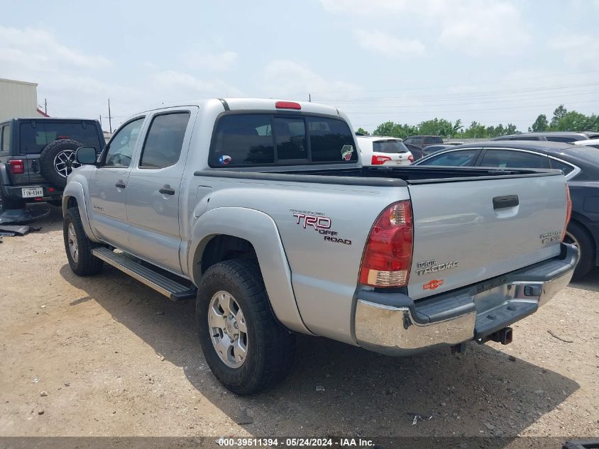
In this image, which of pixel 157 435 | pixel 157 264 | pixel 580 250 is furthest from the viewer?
pixel 580 250

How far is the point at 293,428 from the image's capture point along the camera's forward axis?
285 centimetres

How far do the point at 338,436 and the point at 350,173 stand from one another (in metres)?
2.46

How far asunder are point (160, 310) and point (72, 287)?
1.44m

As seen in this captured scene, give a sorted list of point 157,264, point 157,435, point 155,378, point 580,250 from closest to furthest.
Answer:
point 157,435, point 155,378, point 157,264, point 580,250

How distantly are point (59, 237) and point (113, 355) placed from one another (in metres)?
5.32

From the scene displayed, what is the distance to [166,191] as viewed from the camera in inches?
146

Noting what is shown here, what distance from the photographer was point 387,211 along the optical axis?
2250mm

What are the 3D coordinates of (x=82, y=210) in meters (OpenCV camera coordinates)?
(-2.48, -0.16, 5.33)

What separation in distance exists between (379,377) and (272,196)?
163 cm

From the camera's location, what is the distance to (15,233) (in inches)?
331

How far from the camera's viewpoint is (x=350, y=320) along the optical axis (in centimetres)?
240

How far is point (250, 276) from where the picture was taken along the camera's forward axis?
9.80ft

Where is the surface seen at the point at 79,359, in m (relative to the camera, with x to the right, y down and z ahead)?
(-1.77, 1.09, 3.76)

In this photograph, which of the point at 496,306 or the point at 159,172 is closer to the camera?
the point at 496,306

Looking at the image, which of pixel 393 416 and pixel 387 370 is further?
pixel 387 370

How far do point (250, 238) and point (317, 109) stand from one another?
74.7 inches

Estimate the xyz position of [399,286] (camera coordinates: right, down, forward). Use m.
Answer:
(0.50, 0.31, 2.32)

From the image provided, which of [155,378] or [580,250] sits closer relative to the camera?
[155,378]

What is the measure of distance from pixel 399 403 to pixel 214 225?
172 centimetres

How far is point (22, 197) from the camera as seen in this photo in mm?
8738

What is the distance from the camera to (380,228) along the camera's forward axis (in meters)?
2.26

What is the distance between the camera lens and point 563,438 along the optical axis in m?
2.76
